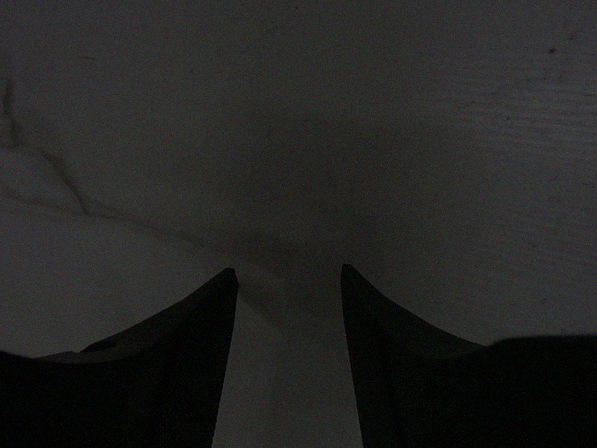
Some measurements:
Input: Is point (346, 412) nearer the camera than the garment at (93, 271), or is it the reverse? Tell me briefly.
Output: The nearer one is point (346, 412).
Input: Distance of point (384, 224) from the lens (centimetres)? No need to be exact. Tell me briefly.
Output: Around 14 centimeters.
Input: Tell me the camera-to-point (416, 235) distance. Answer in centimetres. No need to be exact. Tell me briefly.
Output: Somewhere near 14 centimeters.
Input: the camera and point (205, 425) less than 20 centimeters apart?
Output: yes
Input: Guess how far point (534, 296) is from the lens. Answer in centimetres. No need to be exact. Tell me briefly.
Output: I'd say 13 centimeters.
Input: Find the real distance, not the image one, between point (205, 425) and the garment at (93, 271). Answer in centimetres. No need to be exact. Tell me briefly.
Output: Straight line: 13 centimeters.
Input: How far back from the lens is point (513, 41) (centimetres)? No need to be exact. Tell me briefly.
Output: 12 centimeters or so.
